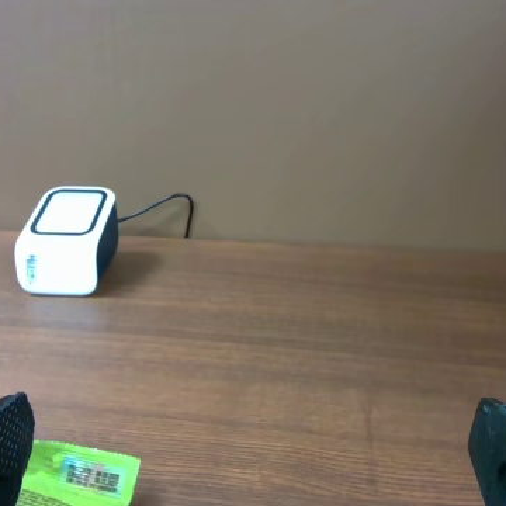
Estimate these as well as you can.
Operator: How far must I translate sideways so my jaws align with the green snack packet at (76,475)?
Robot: From here, 0.104 m to the left.
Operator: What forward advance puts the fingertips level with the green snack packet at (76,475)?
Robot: 0.115 m ahead.
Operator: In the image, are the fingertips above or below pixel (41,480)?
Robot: The fingertips appear above pixel (41,480) in the image.
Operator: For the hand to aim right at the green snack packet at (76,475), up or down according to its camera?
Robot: In the picture, down.
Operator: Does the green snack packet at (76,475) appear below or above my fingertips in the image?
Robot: The green snack packet at (76,475) appears below the fingertips in the image.
